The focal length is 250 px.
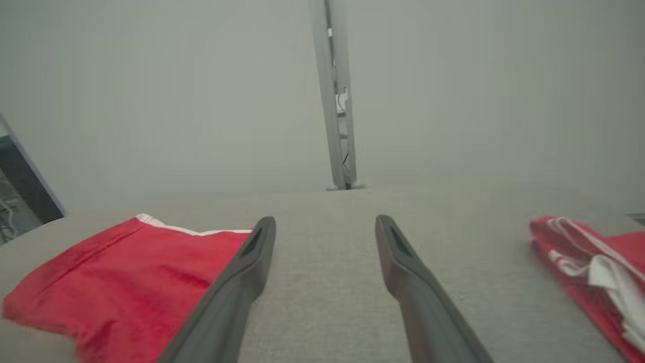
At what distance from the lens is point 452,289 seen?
7.99 inches

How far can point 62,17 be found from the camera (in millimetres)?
592

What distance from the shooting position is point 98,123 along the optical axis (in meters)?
0.705

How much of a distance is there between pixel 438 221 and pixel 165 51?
746mm

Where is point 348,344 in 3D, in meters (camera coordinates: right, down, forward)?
(0.020, 0.102, 0.177)

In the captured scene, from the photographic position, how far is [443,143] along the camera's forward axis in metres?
0.642

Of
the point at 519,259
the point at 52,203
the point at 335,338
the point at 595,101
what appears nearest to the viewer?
the point at 335,338

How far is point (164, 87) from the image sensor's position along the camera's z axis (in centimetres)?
65.4

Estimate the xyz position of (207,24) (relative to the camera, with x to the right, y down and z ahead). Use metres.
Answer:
(-0.274, -0.431, 0.587)

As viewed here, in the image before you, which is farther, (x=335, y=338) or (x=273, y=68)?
(x=273, y=68)

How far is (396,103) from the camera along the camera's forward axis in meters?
0.619

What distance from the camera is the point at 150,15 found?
0.587 meters

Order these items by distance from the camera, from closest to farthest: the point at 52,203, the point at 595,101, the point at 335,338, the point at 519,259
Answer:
1. the point at 335,338
2. the point at 519,259
3. the point at 595,101
4. the point at 52,203

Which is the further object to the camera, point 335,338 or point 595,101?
point 595,101

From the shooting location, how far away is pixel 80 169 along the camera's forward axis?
2.526 feet

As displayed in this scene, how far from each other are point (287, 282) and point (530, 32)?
727mm

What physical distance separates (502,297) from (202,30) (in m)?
0.769

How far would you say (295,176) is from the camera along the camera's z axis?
714 mm

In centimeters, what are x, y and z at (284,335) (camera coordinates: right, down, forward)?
(-2.9, 10.3, 19.3)

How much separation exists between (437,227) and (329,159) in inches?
17.53

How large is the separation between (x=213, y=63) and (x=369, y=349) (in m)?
0.708

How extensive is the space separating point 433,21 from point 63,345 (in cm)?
79.5

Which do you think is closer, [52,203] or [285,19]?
[285,19]
